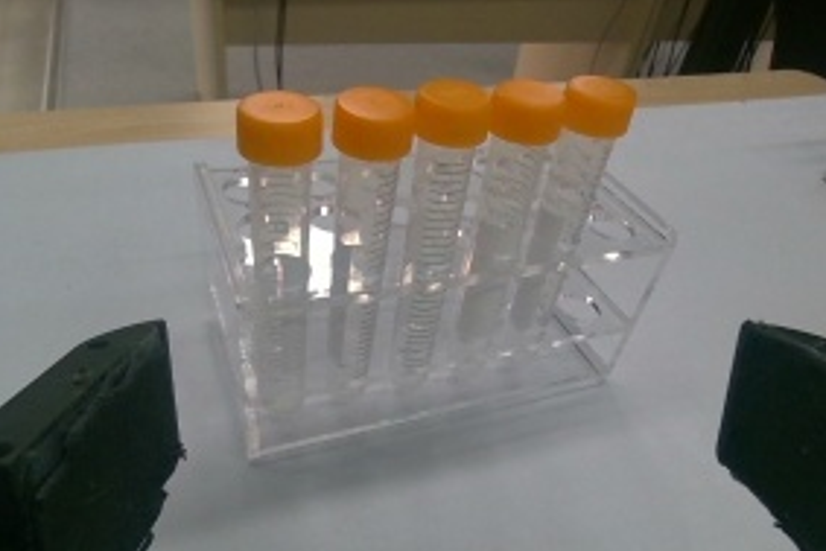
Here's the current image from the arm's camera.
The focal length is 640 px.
**I need the width of the orange cap at pixel column 275, row 115. Tell me briefly.**
About 0.020 meters, judging by the image.

